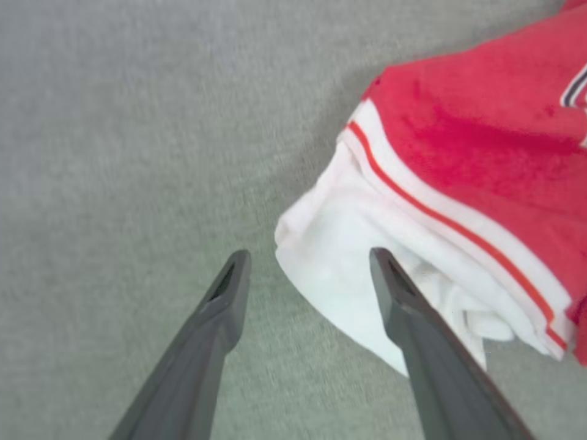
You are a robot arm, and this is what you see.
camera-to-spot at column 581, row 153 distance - 14.6 centimeters
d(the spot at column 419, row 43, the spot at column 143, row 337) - 23.1 centimeters
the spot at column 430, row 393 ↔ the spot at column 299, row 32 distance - 19.0 centimeters
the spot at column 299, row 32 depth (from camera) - 17.6 centimeters
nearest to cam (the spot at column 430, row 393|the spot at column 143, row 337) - the spot at column 430, row 393
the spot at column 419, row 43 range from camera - 17.1 centimeters
